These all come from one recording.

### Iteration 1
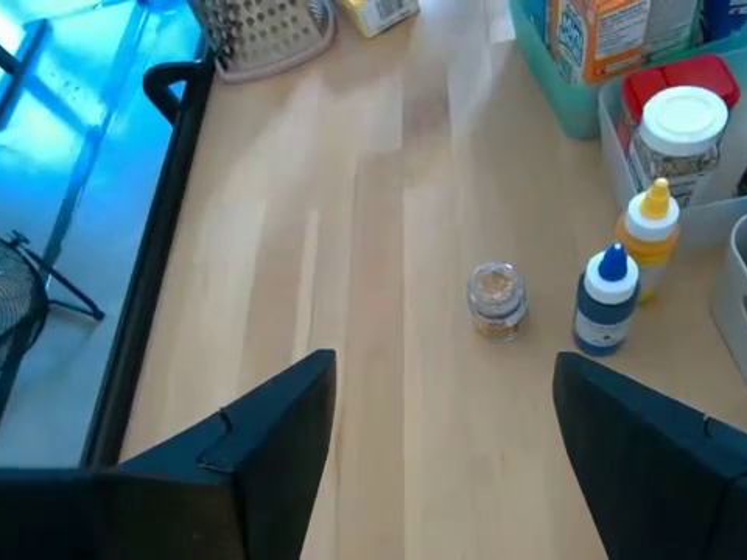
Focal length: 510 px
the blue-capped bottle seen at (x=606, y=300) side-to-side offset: 10.5cm to the right
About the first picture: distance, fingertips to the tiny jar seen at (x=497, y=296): 22.6cm

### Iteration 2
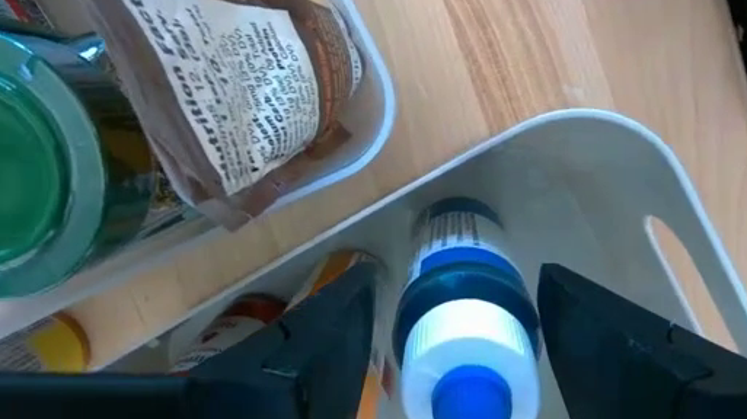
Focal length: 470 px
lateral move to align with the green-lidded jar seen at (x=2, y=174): 7.7cm to the left
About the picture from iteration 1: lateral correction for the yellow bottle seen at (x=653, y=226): right
